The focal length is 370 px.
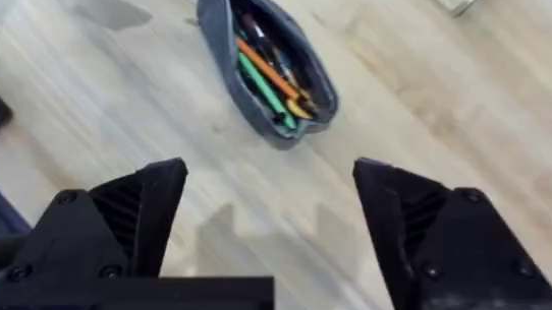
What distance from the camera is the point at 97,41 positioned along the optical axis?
471 millimetres

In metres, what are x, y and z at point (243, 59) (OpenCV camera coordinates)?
(-0.039, -0.116, 0.447)

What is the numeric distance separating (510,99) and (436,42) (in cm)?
13.1

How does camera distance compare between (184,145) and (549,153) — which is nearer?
(184,145)

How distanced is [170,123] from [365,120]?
0.255 metres

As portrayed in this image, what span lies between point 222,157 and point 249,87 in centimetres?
9.4

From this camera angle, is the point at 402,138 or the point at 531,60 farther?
the point at 531,60

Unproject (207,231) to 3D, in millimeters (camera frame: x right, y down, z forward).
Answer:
(-84, 94, 459)

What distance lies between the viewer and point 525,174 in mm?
515

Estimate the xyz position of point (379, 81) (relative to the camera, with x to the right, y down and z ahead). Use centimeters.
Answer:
(14.1, -10.1, 50.9)

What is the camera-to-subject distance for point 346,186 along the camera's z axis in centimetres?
48.5

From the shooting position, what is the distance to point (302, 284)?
1.521 feet

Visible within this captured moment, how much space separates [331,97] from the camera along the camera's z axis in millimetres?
414

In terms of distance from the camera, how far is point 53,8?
1.537 feet

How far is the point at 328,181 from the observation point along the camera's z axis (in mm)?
483

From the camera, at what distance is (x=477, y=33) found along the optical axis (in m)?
0.537

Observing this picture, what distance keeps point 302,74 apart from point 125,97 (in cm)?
22.6

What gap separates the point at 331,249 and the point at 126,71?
0.345 metres

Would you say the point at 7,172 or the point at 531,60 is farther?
the point at 531,60

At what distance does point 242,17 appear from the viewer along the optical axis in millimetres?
446

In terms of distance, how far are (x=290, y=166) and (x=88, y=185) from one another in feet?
0.821
